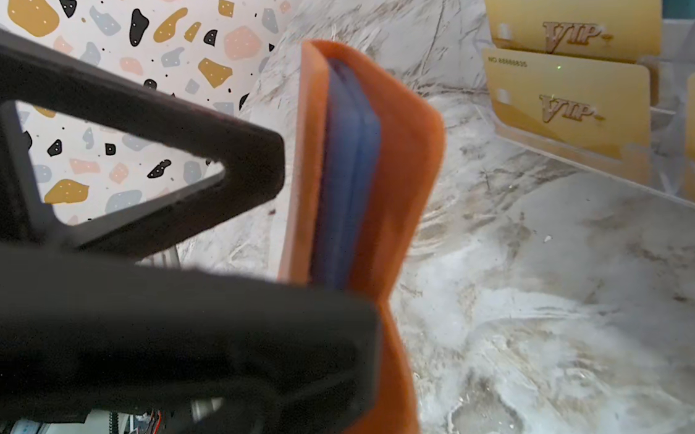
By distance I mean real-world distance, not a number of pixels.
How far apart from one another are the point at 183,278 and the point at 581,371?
7.80 inches

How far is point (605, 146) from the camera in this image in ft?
0.651

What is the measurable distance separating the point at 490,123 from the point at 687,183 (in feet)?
0.371

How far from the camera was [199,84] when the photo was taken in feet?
2.132

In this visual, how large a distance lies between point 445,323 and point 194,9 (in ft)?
1.917

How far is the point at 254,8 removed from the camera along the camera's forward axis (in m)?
0.640

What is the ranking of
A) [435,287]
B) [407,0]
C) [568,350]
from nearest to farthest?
[568,350], [435,287], [407,0]

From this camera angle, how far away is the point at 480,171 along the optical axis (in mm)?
264

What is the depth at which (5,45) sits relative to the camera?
0.235ft

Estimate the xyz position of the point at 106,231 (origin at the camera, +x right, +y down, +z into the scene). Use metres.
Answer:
(-0.057, 0.003, 0.096)

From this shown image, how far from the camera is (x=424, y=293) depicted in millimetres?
263

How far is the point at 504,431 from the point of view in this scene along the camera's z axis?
0.207 m

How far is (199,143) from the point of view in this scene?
0.295 ft

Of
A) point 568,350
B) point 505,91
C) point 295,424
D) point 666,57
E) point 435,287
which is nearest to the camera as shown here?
point 295,424

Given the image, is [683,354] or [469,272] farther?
[469,272]

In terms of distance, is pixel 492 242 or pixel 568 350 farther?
pixel 492 242

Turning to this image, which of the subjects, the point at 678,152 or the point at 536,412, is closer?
the point at 678,152

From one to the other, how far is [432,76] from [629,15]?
0.558 ft

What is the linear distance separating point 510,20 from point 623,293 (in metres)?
0.131

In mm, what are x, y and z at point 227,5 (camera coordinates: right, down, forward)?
(-193, -318, 621)

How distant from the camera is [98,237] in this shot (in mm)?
95

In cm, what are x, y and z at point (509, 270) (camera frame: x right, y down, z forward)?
(8.4, 2.5, 23.0)

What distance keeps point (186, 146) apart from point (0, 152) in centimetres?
3.6
